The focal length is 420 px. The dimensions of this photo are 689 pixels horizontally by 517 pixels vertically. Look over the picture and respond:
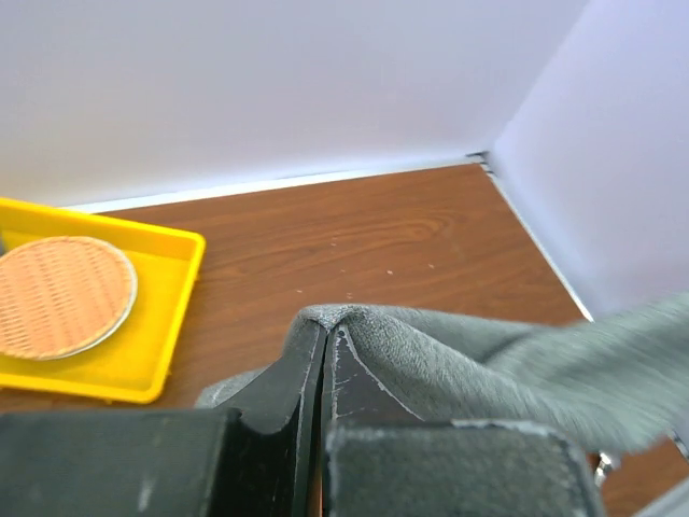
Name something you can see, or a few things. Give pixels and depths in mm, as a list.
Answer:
- disc (59, 296): 548 mm
- tray (162, 312): 601 mm

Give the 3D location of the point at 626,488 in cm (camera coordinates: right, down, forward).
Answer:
(41.7, 34.4, 63.0)

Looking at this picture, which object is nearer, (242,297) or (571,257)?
(242,297)

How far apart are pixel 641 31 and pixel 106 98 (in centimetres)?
83.3

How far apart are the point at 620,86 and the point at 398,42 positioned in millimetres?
404

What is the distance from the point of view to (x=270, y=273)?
68.3 centimetres

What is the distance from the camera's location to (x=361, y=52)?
0.652 m

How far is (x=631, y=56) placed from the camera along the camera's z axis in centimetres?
70.3

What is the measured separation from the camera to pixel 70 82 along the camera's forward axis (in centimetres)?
52.7

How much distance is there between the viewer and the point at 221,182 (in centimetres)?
76.5

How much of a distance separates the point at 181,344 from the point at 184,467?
0.611 m

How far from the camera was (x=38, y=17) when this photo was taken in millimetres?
461

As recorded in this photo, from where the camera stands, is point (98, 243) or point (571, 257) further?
point (571, 257)

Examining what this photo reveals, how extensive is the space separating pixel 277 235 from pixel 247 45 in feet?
0.963

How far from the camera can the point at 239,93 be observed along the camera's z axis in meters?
0.632

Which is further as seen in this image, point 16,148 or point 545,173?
point 545,173

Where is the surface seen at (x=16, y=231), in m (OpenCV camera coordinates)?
(-0.485, -0.045, 0.601)

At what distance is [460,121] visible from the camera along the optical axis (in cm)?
88.7
